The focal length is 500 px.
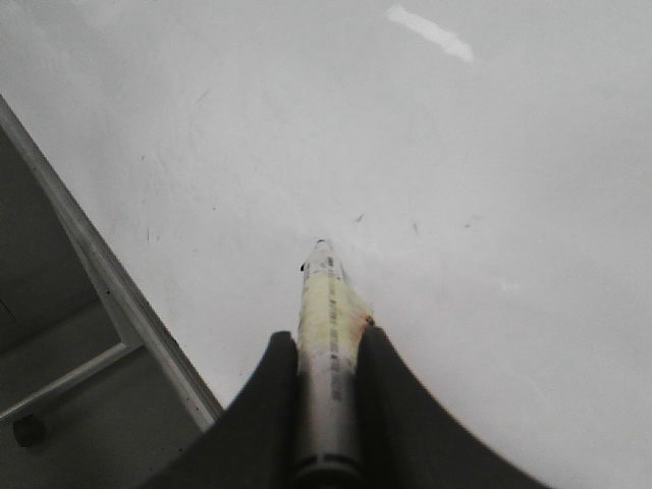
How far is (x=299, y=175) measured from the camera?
0.221m

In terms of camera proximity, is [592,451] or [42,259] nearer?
[592,451]

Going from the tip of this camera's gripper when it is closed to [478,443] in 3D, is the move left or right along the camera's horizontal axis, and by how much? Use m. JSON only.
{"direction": "right", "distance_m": 0.020}

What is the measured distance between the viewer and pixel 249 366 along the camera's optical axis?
24.6cm

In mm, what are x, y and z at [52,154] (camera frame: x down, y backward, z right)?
(-60, -377, -208)

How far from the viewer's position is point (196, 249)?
0.269 meters

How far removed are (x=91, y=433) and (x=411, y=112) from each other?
121.6 centimetres

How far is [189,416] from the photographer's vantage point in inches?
11.04

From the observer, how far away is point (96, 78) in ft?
1.082

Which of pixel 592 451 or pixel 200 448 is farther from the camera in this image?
pixel 592 451

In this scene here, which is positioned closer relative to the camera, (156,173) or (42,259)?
(156,173)

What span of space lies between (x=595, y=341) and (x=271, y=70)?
0.170 meters

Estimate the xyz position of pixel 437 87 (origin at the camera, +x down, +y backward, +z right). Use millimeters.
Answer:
(-52, -179, 38)

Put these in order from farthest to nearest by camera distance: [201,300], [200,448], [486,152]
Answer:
[201,300] → [486,152] → [200,448]

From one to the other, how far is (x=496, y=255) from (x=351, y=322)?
0.061 m

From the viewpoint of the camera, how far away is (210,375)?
26.6cm

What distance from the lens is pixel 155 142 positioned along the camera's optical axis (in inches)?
11.38

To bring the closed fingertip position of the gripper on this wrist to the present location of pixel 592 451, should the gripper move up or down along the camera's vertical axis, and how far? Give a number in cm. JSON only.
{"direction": "down", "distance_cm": 3.4}

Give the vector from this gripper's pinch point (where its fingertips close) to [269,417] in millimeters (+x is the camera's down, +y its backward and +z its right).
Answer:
(-3, 39, -10)

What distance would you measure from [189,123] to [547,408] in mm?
213

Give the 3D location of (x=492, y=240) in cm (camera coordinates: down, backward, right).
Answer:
(0.2, -16.8, 5.5)

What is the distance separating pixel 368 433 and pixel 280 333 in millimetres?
34

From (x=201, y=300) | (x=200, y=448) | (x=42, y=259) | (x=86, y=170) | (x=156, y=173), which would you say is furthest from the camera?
(x=42, y=259)

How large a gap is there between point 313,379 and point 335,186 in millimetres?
119

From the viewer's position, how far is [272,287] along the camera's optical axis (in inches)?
9.20

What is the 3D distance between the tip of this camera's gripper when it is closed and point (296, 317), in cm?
10.9

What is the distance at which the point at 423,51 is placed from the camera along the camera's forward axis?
181 millimetres
